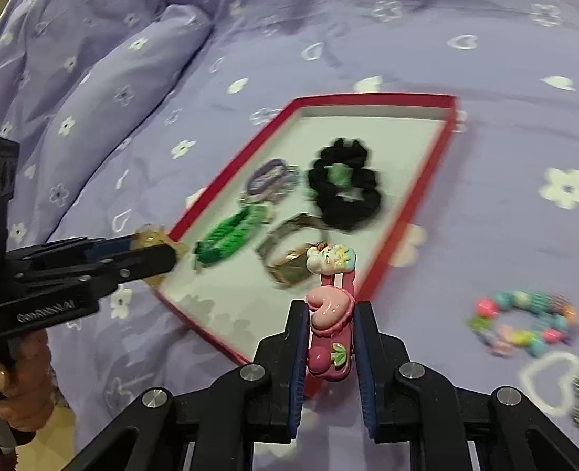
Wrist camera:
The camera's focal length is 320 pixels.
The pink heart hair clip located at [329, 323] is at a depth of 0.11 meters.
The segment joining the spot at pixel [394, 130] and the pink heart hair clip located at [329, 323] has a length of 0.26 meters.
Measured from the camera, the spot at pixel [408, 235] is 0.22 meters away.
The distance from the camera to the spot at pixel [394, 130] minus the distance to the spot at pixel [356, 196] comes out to 0.06 meters.
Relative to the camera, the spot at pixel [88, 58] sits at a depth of 0.63 meters.
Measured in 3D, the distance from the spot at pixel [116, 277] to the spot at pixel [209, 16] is 0.74 meters.
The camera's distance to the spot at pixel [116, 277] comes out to 0.17 meters.
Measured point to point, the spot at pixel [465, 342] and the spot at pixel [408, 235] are 0.09 meters apart.
